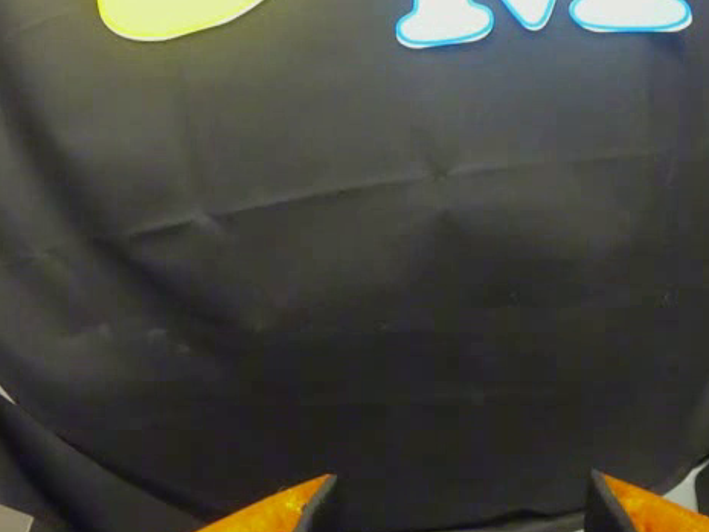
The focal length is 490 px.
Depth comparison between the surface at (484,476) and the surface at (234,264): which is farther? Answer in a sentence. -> As for the surface at (484,476) and the surface at (234,264), the farther away is the surface at (484,476).
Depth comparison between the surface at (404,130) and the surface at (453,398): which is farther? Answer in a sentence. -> As for the surface at (404,130) and the surface at (453,398), the farther away is the surface at (453,398).
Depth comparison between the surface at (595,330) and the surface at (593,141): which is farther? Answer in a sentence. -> As for the surface at (595,330) and the surface at (593,141), the farther away is the surface at (595,330).
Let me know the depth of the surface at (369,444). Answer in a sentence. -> The camera depth at the surface at (369,444) is 0.812 meters.
